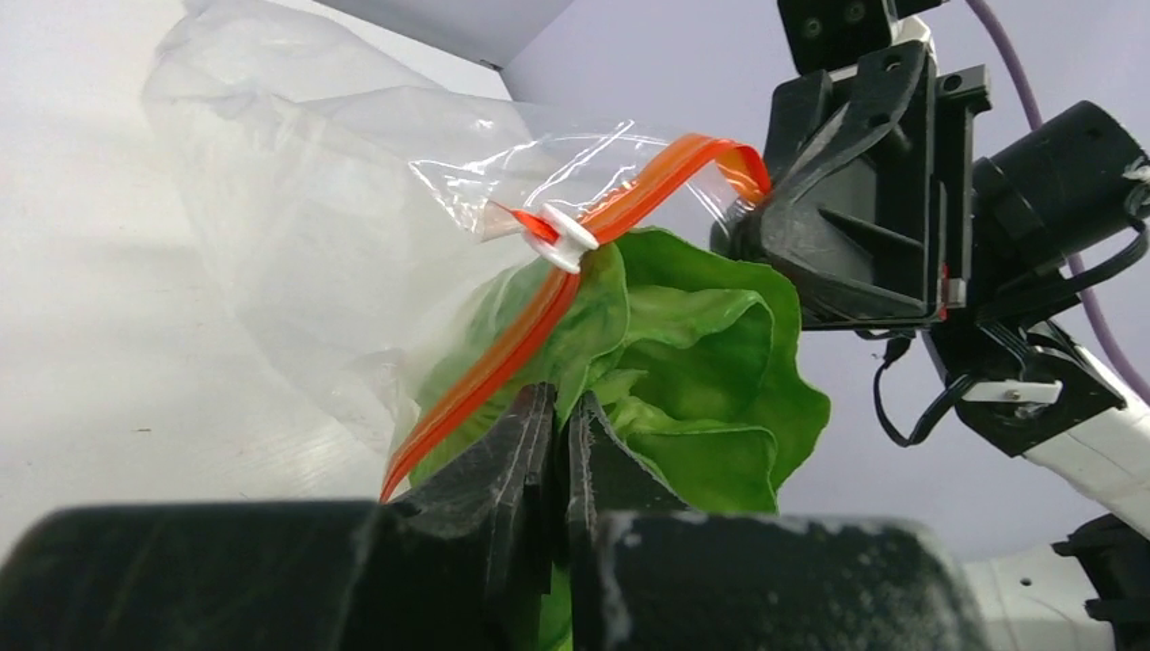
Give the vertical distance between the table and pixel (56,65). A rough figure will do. 0mm.
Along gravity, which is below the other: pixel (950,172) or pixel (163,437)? Pixel (163,437).
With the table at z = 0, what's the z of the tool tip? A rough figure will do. 265mm.
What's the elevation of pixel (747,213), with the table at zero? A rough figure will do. 317mm.
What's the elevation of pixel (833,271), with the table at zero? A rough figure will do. 327mm.
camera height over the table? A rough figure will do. 350mm.
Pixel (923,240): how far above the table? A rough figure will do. 353mm.
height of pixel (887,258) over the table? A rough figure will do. 341mm.
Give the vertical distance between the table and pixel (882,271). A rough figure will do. 338mm.
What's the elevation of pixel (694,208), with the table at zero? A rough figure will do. 306mm.
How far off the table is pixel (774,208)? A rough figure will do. 324mm.
